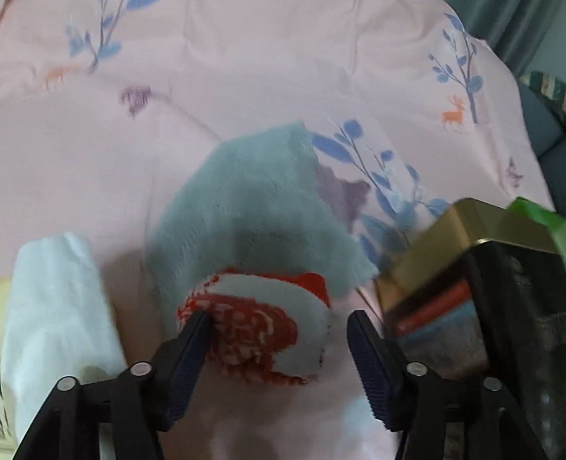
- depth of the spot at (53, 152)
- approximately 17.2 cm
- I wonder if the spot at (197, 399) is further away from the camera than the spot at (365, 44). Answer yes or no.
- no
- Find the depth of the rolled sock located at (257, 327).
- approximately 10.6 cm
